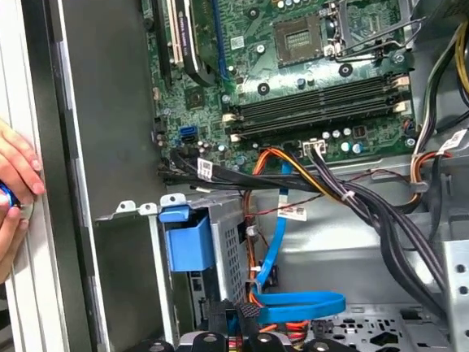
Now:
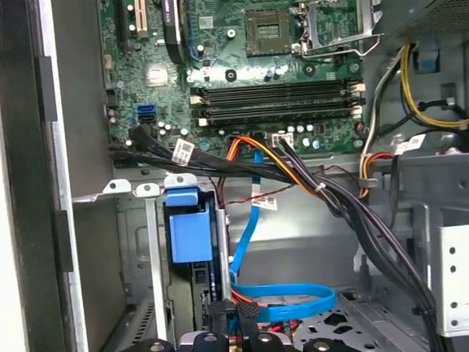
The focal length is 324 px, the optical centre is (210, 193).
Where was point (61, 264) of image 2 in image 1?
[85, 270]
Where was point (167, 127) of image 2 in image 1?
[205, 145]
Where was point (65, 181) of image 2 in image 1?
[86, 203]
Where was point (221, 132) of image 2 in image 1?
[255, 145]
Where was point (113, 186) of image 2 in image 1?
[123, 206]
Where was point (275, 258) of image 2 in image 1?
[324, 269]
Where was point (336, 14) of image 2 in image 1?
[374, 5]
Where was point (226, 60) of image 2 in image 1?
[258, 75]
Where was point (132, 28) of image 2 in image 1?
[171, 61]
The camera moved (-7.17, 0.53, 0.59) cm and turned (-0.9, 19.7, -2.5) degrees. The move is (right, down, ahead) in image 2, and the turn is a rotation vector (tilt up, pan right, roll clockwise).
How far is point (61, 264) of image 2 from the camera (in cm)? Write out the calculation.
In image 1: (85, 270)
Lens distortion: small
Without the rotation = (85, 270) rotated by (0.9, -19.7, 2.5) degrees = (-73, 272)
Shift in x = -73 - 61 = -134 px
Pixels from centre = -73 - 210 = -283 px
Depth = (focal length * move right - pixels from centre * move ahead) / shift = (324 * (-7.17) - (-283) * 0.59) / (-134) = (-2323.08 - (-166.97)) / (-134) = -2156.11 / (-134) = 16.1 cm
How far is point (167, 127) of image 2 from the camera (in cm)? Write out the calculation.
In image 1: (205, 145)
Lens distortion: small
Without the rotation = (205, 145) rotated by (0.9, -19.7, 2.5) degrees = (91, 134)
Shift in x = 91 - 167 = -76 px
Pixels from centre = 91 - 210 = -119 px
Depth = (focal length * move right - pixels from centre * move ahead) / shift = (324 * (-7.17) - (-119) * 0.59) / (-76) = (-2323.08 - (-70.21)) / (-76) = -2252.87 / (-76) = 29.6 cm
